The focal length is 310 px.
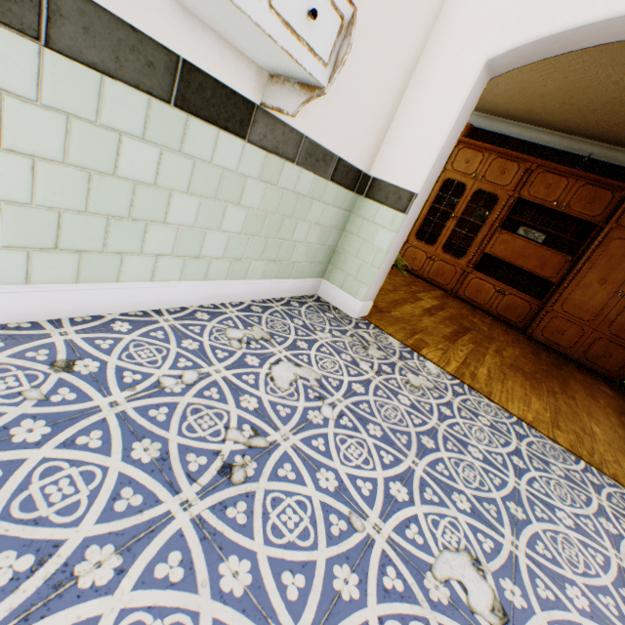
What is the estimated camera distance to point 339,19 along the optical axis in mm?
1187

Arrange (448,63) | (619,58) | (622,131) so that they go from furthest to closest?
(622,131), (619,58), (448,63)

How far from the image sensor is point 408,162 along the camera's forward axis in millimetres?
2395

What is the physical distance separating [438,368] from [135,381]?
217 centimetres

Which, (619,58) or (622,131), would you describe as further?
(622,131)

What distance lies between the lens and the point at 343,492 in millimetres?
1124

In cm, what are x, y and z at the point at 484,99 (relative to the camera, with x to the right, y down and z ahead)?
(295, -365, 535)

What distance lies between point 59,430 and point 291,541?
2.49 ft

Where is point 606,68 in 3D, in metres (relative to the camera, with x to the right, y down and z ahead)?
(3.27, -2.71, 3.47)

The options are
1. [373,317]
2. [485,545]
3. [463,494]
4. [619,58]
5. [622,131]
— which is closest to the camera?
[485,545]

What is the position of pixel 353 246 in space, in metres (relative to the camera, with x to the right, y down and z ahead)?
(0.35, -0.58, 2.73)

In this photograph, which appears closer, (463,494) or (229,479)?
(229,479)

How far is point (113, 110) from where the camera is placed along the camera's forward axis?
1108 millimetres

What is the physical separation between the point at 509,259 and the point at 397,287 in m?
2.34

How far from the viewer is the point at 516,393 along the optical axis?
2.74 m

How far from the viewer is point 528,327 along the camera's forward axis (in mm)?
5359

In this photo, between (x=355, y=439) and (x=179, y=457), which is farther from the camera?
(x=355, y=439)

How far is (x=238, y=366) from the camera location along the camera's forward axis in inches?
60.1

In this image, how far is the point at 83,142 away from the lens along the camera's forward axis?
1092 millimetres

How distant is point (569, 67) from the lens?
3713mm

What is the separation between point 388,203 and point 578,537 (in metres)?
2.27

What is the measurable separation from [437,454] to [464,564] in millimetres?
511

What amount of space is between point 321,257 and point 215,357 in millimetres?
1490
